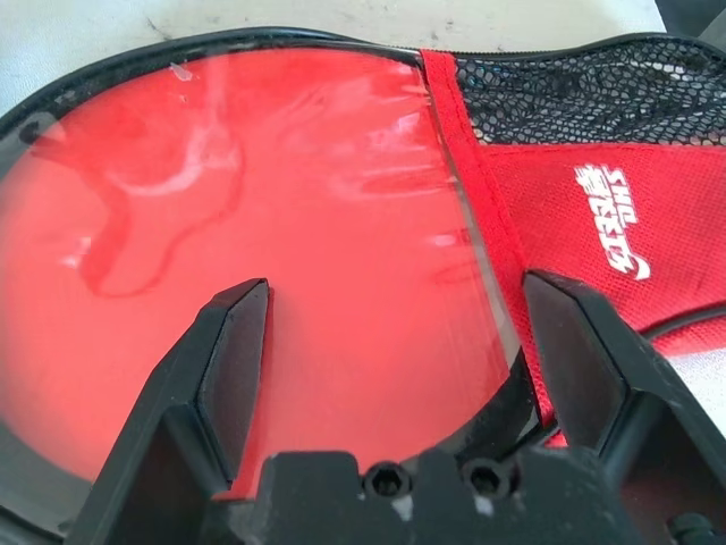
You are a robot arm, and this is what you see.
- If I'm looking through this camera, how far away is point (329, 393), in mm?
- 127 millimeters
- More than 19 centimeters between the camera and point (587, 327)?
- no
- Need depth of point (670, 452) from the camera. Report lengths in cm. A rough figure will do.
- 7 centimeters
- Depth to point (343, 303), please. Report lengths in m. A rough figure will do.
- 0.14 meters
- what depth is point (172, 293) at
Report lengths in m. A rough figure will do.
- 0.13 meters
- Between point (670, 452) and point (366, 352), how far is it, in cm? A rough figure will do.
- 8 centimeters
